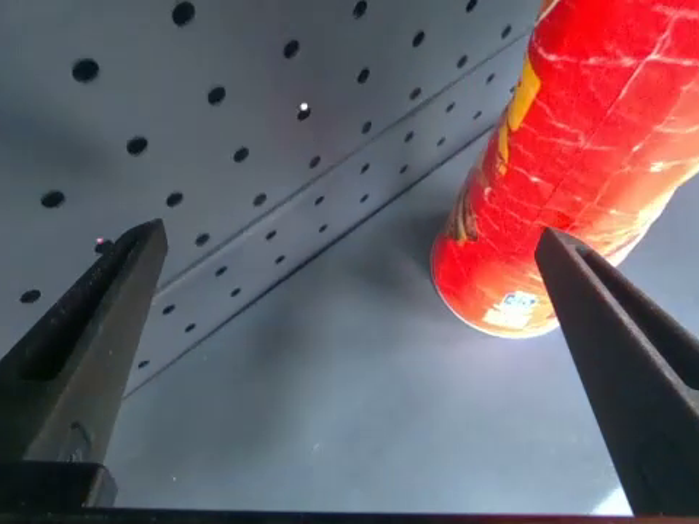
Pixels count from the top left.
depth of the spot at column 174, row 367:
205 mm.
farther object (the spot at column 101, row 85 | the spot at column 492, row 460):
The spot at column 492, row 460.
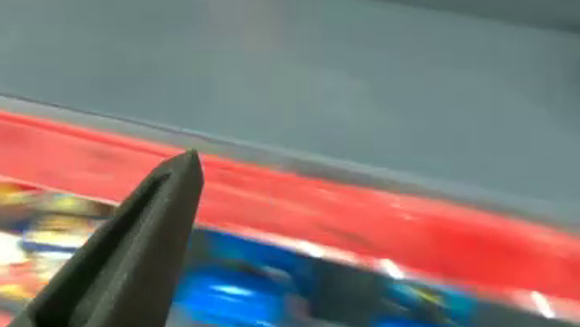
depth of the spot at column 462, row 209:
241 mm.
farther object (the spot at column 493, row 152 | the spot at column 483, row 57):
The spot at column 483, row 57.
